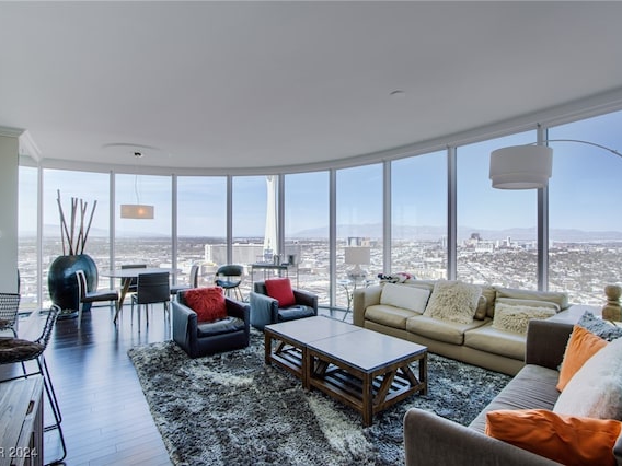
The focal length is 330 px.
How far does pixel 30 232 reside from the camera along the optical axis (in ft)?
19.8

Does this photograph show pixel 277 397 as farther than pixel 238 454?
Yes

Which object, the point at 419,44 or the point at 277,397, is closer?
the point at 419,44

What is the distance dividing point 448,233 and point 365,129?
1.92 metres

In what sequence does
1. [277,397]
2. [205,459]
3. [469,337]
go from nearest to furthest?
[205,459], [277,397], [469,337]

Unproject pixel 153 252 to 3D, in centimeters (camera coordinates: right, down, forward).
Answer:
(-327, 40, 706)

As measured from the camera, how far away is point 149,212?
6.21 meters

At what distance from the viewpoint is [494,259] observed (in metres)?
4.27

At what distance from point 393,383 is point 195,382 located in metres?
1.85

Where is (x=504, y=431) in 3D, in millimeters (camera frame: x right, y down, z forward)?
(738, 758, 1220)

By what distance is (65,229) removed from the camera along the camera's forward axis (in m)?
6.17

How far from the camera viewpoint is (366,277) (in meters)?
5.63

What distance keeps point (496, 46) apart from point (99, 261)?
7225mm

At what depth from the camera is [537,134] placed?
382 centimetres

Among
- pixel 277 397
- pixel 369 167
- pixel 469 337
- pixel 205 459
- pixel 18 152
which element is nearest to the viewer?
pixel 205 459

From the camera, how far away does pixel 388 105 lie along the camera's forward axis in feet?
11.7

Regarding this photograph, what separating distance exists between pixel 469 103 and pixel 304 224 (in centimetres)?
391

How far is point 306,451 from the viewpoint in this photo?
2150 mm

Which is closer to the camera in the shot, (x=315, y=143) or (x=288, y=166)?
(x=315, y=143)

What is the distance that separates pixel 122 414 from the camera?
2.69m

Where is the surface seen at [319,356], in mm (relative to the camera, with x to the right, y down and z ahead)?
(77, 1076, 2872)

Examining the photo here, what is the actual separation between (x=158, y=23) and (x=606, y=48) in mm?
3245

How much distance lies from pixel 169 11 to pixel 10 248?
426 cm
